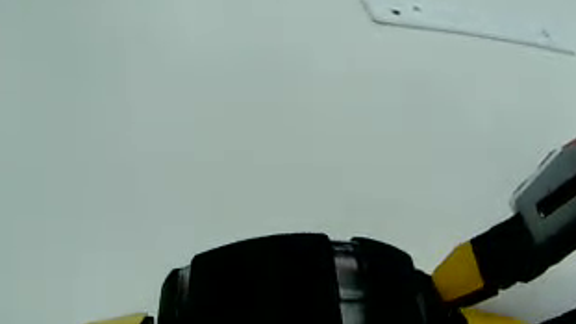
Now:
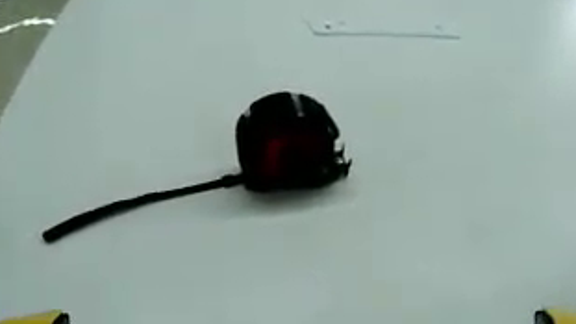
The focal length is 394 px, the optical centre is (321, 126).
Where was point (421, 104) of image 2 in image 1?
hidden
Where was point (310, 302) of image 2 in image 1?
out of view
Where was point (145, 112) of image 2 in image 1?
[38, 158]
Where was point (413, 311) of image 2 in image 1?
out of view
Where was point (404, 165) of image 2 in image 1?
out of view
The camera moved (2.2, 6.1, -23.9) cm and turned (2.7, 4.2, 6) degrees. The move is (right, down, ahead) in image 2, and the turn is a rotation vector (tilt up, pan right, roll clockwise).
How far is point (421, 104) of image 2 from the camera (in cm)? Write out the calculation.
Same point in image 1: hidden, so can't triangulate
Estimated depth ≈ 50.0 cm
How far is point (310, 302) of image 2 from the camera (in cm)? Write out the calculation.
Same point in image 1: out of view, so can't triangulate
Estimated depth ≈ 27.2 cm
